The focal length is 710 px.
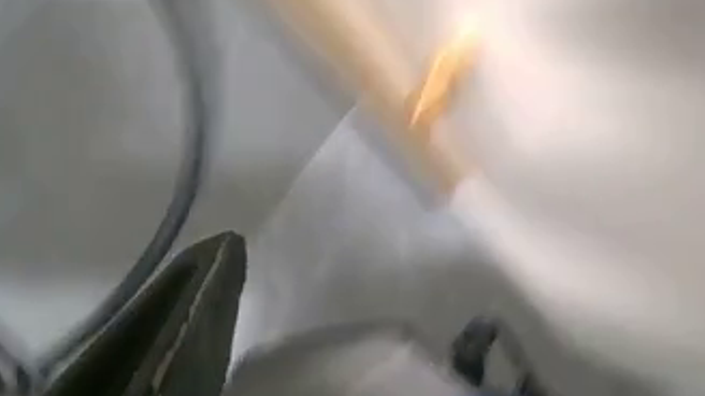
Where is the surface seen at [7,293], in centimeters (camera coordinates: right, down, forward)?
(-34.0, 9.9, 75.4)

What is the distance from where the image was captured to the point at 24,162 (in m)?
0.71

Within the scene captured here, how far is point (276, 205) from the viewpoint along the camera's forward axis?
37.55 inches

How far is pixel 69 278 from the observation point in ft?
2.61

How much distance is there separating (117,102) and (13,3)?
124 millimetres

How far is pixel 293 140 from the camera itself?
923 mm

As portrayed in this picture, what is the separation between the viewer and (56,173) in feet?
2.40

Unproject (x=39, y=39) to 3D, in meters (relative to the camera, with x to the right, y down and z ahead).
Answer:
(-0.268, -0.135, 0.678)

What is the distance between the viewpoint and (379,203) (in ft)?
2.92

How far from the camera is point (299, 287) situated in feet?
2.95

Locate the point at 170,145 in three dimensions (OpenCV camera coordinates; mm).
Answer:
(-191, -54, 805)

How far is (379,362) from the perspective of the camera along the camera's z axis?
55.6cm

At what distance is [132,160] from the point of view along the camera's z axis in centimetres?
78.3

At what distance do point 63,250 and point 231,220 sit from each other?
7.98 inches
